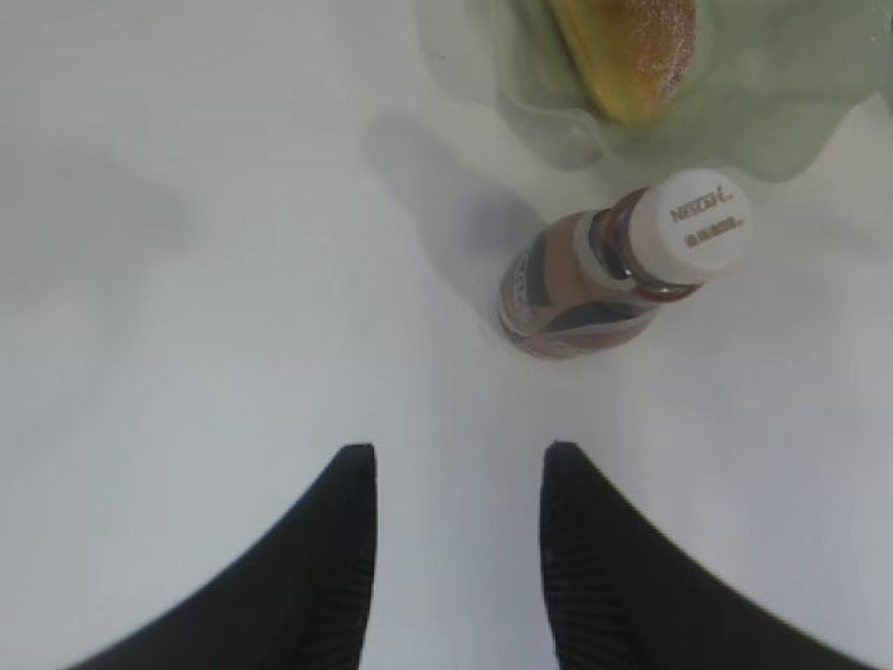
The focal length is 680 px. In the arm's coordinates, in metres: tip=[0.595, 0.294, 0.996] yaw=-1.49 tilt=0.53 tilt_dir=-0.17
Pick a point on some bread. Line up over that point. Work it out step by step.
Bread: at (631, 48)
Where the gripper would land: (387, 439)
Error right in the image ~ 0.106 m
Error up in the image ~ 0.182 m
Image right, in the arm's axes = (cos(yaw), sin(yaw)) = (cos(-1.49), sin(-1.49)) = (0.081, -0.997)
Image up, in the arm's axes = (-sin(yaw), cos(yaw)) = (0.997, 0.081)
Move = error right * image right + error up * image up = 0.106 * (0.081, -0.997) + 0.182 * (0.997, 0.081) = (0.190, -0.091) m
New position = tip + move = (0.595, 0.294) + (0.190, -0.091) = (0.785, 0.203) m
Distance to move = sqrt(0.190**2 + (-0.091)**2) = 0.211 m
Lined up before moving (within 0.02 m)? 0.211 >= 0.02, so no
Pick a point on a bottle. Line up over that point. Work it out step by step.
Bottle: at (588, 286)
Where the gripper would land: (387, 439)
Error right in the image ~ 0.064 m
Error up in the image ~ 0.059 m
Image right, in the arm's axes = (cos(yaw), sin(yaw)) = (cos(-1.49), sin(-1.49)) = (0.081, -0.997)
Image up, in the arm's axes = (-sin(yaw), cos(yaw)) = (0.997, 0.081)
Move = error right * image right + error up * image up = 0.064 * (0.081, -0.997) + 0.059 * (0.997, 0.081) = (0.064, -0.059) m
New position = tip + move = (0.595, 0.294) + (0.064, -0.059) = (0.659, 0.235) m
Distance to move = sqrt(0.064**2 + (-0.059)**2) = 0.087 m
Lined up before moving (within 0.02 m)? 0.087 >= 0.02, so no
